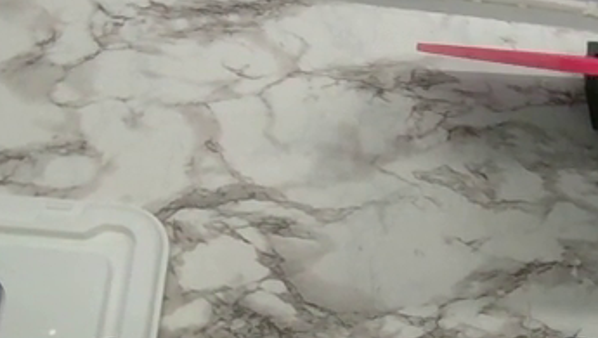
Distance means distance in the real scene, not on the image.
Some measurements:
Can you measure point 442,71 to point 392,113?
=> Close to 62 mm.
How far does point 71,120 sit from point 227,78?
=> Straight line: 116 mm.
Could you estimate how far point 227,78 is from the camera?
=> Somewhere near 591 mm.
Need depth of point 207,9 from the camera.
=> Roughly 628 mm.
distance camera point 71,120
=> Estimated at 561 mm.
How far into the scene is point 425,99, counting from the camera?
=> The depth is 593 mm.
